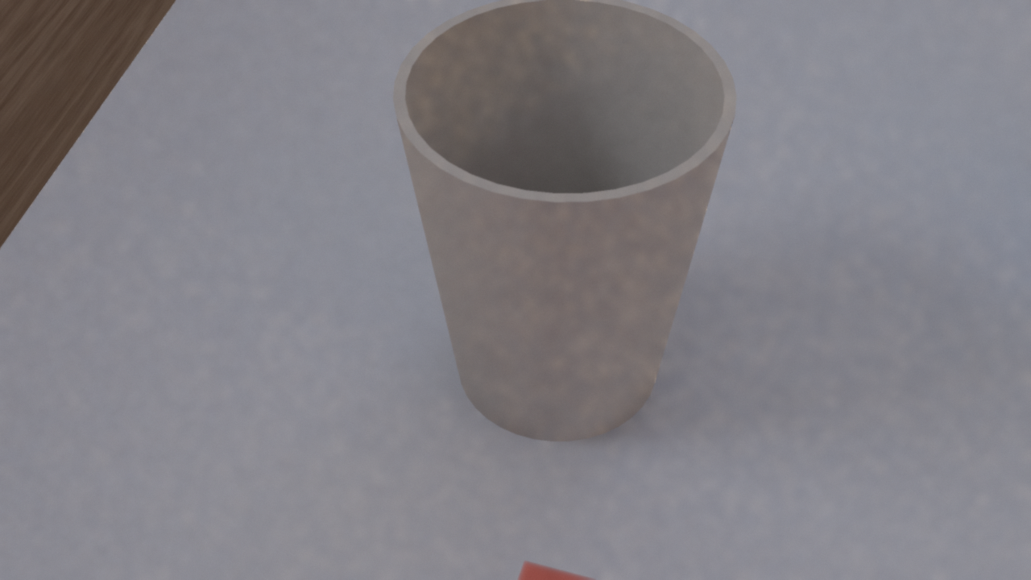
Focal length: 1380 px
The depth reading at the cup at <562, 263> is 330 millimetres.
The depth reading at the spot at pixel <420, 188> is 340 millimetres.
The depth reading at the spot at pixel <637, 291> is 347 millimetres.
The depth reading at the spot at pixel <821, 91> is 510 millimetres.
